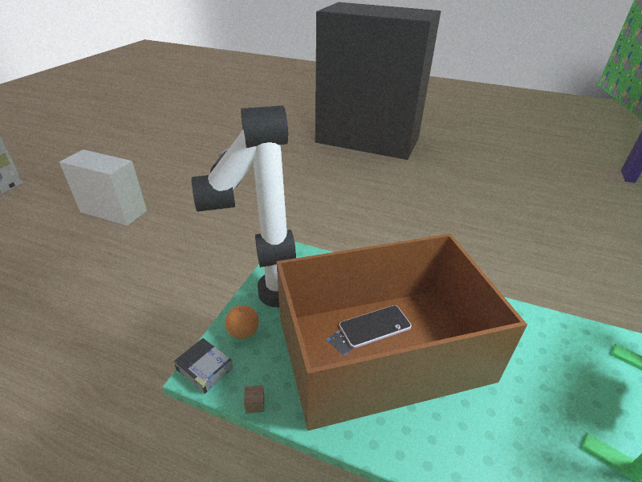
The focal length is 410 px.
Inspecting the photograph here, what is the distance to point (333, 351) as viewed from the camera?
839 mm

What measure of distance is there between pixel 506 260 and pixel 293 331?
5.996ft

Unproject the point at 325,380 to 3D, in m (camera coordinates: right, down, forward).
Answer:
(0.007, 0.214, 0.629)

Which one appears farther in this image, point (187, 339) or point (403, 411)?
point (187, 339)

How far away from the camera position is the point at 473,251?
2253mm

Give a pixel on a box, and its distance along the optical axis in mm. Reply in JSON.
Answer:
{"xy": [203, 365], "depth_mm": 777}

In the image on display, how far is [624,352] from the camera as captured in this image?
0.839m

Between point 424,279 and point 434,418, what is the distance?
1.025 feet

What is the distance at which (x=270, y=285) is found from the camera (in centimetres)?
92.0

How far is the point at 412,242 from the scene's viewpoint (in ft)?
2.818

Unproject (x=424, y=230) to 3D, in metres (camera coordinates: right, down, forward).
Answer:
(0.610, -0.064, 2.403)

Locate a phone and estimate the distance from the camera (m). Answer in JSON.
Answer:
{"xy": [374, 326], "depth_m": 0.881}

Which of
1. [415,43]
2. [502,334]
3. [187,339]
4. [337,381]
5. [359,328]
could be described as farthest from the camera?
[415,43]

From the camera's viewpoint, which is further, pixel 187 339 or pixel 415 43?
pixel 415 43

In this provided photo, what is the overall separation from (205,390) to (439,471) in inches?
16.83

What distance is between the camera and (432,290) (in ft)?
3.202

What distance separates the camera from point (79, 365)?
1646 mm

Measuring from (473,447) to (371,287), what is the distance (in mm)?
359

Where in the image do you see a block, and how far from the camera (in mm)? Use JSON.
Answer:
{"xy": [253, 399], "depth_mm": 720}

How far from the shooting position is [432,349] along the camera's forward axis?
657 millimetres
